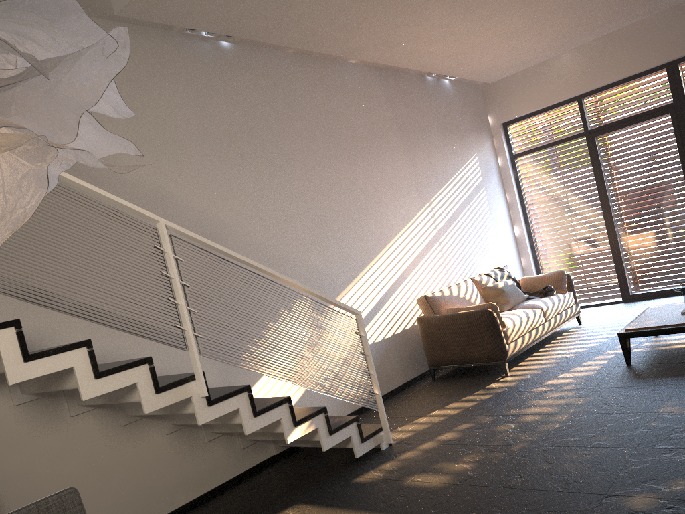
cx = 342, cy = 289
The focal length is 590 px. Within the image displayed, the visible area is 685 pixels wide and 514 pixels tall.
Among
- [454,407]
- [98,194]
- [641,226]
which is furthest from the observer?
[641,226]

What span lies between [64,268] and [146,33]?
2522 millimetres

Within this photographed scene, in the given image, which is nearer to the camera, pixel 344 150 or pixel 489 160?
pixel 344 150

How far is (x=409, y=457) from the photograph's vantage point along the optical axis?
4.16 m

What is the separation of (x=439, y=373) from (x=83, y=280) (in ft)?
14.7

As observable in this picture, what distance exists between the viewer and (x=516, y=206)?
347 inches

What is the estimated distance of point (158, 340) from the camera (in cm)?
313

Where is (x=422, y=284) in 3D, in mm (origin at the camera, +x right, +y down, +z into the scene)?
(919, -63, 6809)

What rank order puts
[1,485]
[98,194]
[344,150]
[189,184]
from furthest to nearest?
[344,150] → [189,184] → [1,485] → [98,194]

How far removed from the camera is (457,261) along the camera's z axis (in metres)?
7.48

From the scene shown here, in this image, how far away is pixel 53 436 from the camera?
357 cm

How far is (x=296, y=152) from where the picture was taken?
5564mm

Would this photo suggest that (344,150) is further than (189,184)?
Yes

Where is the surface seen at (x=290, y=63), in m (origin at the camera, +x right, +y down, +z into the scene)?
(-0.50, -2.17, 5.70)

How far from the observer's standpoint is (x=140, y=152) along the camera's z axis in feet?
3.41

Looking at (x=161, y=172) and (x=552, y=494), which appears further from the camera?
(x=161, y=172)

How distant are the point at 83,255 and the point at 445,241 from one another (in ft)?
16.8

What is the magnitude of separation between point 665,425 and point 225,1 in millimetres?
4039

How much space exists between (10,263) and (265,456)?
8.83ft

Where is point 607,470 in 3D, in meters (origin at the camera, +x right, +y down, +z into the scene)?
(1.43, 0.98, 3.20)

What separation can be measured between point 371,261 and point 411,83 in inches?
102

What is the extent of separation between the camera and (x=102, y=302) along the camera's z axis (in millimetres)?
2938

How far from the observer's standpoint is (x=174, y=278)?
3.25 metres
